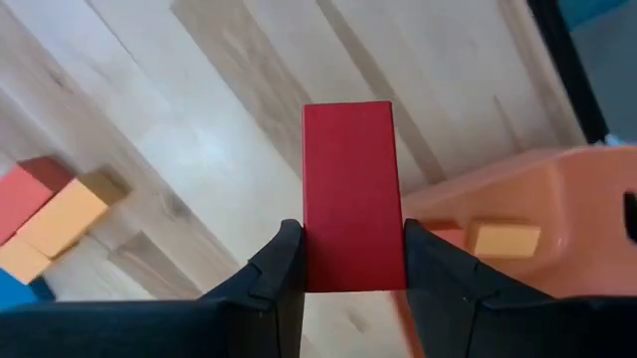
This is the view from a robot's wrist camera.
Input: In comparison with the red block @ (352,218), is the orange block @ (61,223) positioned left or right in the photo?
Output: left
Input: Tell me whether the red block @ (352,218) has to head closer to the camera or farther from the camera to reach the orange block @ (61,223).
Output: farther
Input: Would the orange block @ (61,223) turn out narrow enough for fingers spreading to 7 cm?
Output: Yes
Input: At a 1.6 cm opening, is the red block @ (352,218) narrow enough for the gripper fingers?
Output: No
